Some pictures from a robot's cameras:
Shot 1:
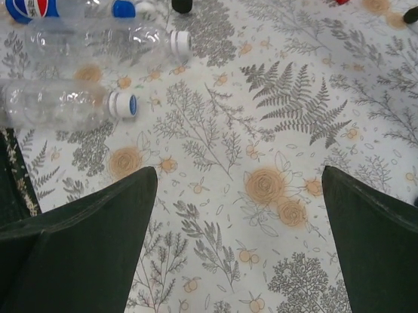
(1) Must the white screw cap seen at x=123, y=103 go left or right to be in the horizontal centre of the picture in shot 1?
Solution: right
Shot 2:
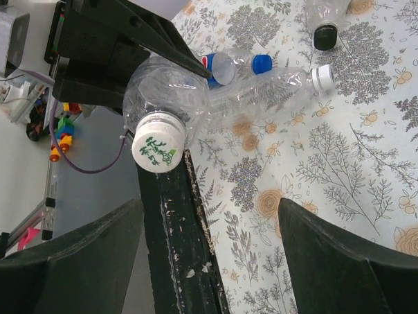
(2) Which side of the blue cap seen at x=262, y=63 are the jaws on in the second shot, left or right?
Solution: left
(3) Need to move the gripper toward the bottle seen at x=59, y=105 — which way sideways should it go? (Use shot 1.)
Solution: left
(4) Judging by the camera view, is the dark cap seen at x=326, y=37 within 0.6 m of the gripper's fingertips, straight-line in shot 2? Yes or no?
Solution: yes
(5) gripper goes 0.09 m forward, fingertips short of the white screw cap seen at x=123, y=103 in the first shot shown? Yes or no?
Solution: yes
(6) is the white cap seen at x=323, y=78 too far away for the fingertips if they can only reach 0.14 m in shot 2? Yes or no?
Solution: yes
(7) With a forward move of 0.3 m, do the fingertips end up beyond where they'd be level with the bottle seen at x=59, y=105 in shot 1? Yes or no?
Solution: yes
